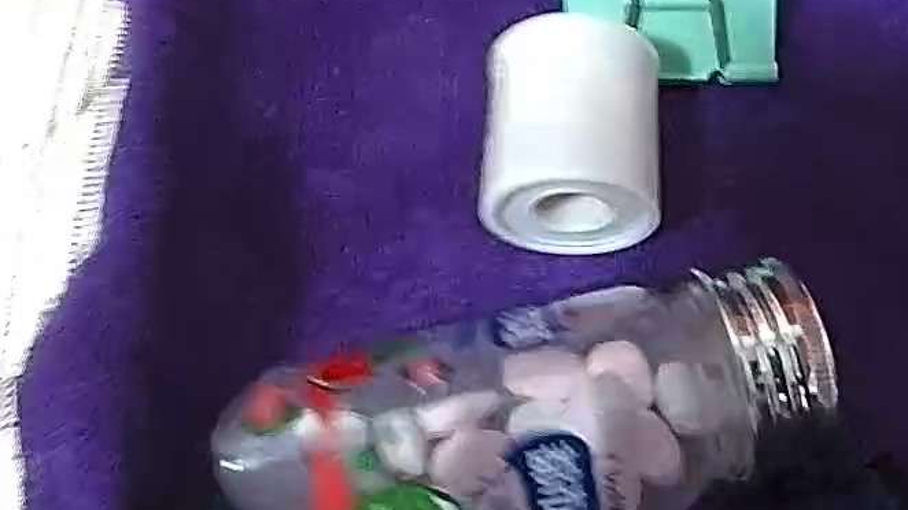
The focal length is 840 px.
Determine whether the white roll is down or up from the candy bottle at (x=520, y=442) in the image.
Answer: up
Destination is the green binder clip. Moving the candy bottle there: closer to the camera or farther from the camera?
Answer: farther
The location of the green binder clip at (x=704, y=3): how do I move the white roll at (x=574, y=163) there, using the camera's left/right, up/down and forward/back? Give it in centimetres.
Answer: right: 2.6, up: 3.4, forward: 2.8
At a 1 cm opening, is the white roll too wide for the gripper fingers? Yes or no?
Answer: Yes.
